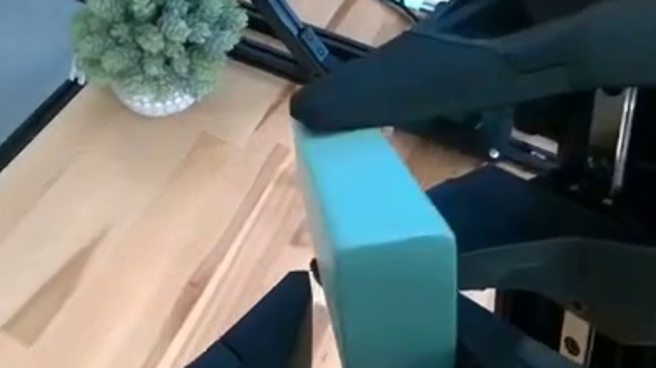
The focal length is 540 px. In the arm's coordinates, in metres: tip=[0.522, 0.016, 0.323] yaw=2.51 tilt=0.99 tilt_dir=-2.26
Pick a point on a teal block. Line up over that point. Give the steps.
Teal block: pixel (380, 268)
Where the gripper would land: (361, 290)
Gap right in the image ≈ -0.004 m
Gap up in the image ≈ -0.014 m (measured in the arm's xy plane; from this camera angle, the point appears above the landing spot)
Image right, in the arm's axes = (cos(yaw), sin(yaw)) = (cos(2.51), sin(2.51)) = (-0.807, 0.590)
Image up, in the arm's axes = (-sin(yaw), cos(yaw)) = (-0.590, -0.807)
Move = gap right × image right + gap up × image up = -0.004 × (-0.807, 0.590) + (-0.014) × (-0.590, -0.807) = (0.011, 0.009) m
New position = tip + move = (0.522, 0.016) + (0.011, 0.009) = (0.533, 0.025) m
Distance to move = √(0.011² + 0.009²) = 0.014 m
Lined up before moving (within 0.02 m)? 0.014 < 0.02, so yes
